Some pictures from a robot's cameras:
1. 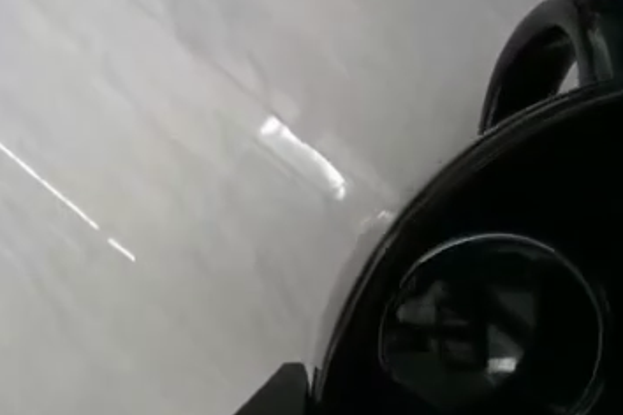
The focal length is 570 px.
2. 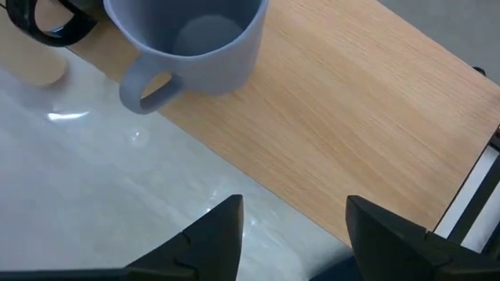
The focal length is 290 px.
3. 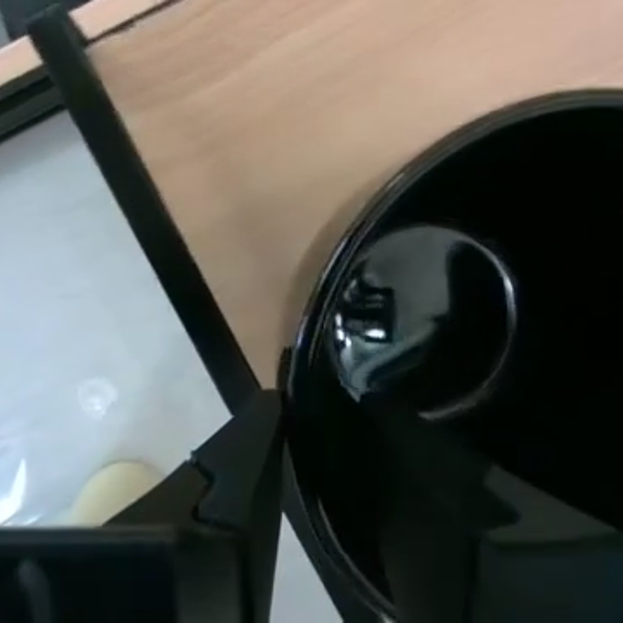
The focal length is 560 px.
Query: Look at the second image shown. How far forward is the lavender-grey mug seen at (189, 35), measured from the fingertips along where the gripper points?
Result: Around 6.4 inches
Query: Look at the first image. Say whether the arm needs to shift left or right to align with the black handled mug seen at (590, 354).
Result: Right
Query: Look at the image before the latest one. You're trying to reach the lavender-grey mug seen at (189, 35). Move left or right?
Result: Left
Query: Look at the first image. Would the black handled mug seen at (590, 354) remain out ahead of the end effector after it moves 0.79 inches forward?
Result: Yes
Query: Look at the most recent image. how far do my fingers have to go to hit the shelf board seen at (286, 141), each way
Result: 0.2 inches to the left, 1.8 inches up, 3.8 inches forward
